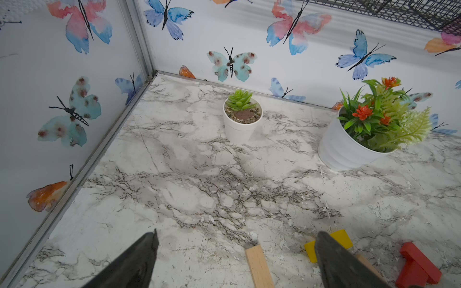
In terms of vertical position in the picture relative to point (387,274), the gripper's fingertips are further up.
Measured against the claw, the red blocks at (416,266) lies right.
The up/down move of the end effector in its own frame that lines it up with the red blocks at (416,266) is 24.5 cm down.
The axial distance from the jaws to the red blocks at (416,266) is 11.7 cm.
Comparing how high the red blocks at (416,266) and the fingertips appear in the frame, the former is lower.
